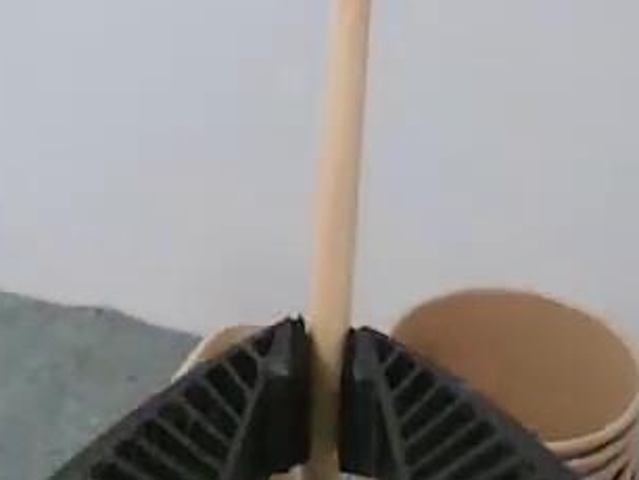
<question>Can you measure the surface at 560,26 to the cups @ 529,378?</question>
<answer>21.0 cm</answer>
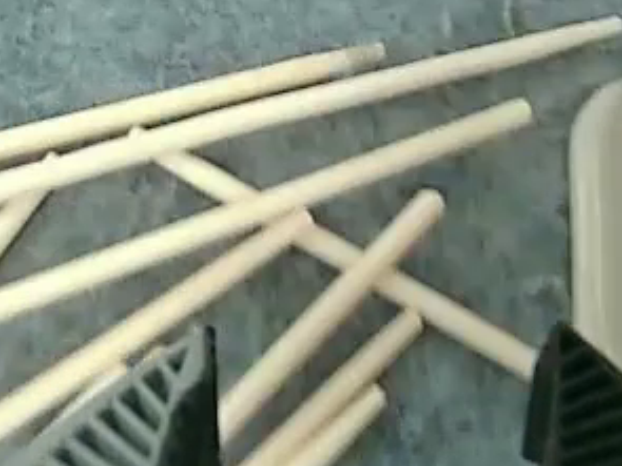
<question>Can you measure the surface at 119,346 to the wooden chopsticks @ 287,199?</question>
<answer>4.3 cm</answer>
